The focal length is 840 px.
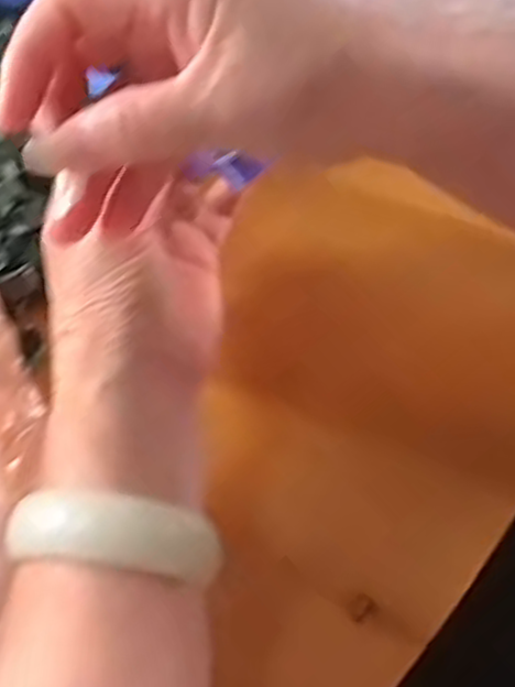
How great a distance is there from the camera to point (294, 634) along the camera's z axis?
0.319 metres

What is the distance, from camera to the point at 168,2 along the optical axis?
21.9 centimetres

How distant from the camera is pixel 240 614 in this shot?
1.034 ft

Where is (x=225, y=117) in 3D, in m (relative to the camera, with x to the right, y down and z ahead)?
(-0.009, -0.062, 0.223)

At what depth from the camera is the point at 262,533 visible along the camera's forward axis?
32.6 centimetres

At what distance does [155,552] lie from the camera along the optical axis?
267 millimetres

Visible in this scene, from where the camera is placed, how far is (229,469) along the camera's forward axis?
33.1 centimetres

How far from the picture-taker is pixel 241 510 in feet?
1.073

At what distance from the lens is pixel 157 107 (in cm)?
21.9

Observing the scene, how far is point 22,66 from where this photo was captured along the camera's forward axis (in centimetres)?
22.6

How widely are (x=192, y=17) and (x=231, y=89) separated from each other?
0.024 m

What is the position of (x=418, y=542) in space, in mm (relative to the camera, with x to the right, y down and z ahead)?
(59, 72, 337)

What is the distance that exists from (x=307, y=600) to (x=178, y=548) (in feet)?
0.231

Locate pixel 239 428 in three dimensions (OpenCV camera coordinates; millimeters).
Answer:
(-8, 31, 336)
